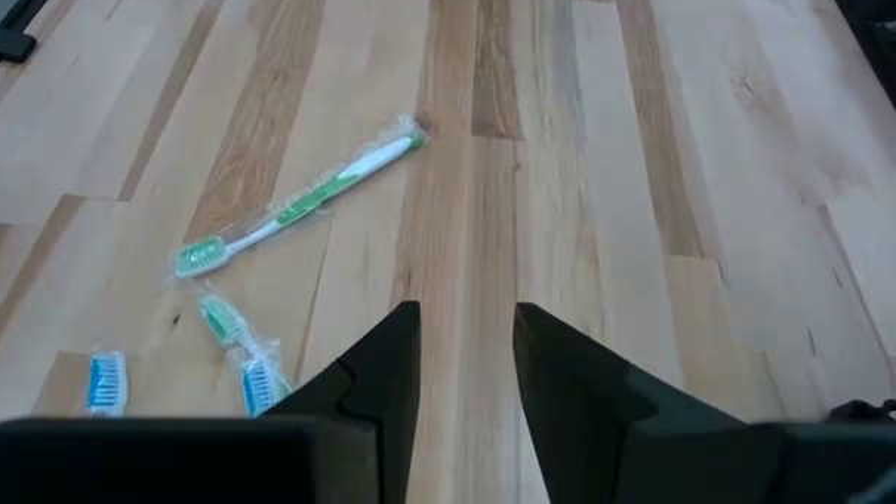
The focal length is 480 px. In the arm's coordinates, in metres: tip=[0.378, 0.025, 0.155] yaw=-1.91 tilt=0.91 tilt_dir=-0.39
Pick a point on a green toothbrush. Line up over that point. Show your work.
Green toothbrush: pixel (206, 254)
Where the gripper would land: (421, 440)
Gap right in the image ≈ -0.130 m
Gap up in the image ≈ 0.101 m
Image right, in the arm's axes = (cos(yaw), sin(yaw)) = (cos(-1.91), sin(-1.91)) = (-0.333, -0.943)
Image up, in the arm's axes = (-sin(yaw), cos(yaw)) = (0.943, -0.333)
Move = gap right · image right + gap up · image up = -0.130 · (-0.333, -0.943) + 0.101 · (0.943, -0.333) = (0.139, 0.089) m
New position = tip + move = (0.378, 0.025) + (0.139, 0.089) = (0.517, 0.114) m
Length of the move = √(0.139² + 0.089²) = 0.165 m
Lined up to begin with (within 0.02 m)? 0.165 ≥ 0.02, so no
